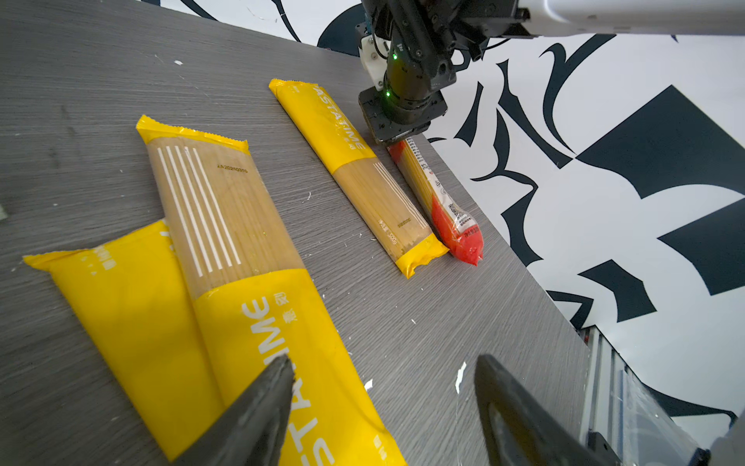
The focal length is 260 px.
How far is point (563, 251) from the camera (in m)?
0.496
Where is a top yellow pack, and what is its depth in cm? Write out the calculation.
Location: (399, 227)
Endpoints: (287, 81), (426, 263)
Span in the image = √((426 - 287)² + (263 - 81)²) = 229 px
Physical span ≈ 29.7 cm
Depth = focal length × physical span / span in the image = 260 × 29.7 / 229 = 33.7 cm
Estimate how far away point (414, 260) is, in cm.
30.7
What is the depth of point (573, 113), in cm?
43.8
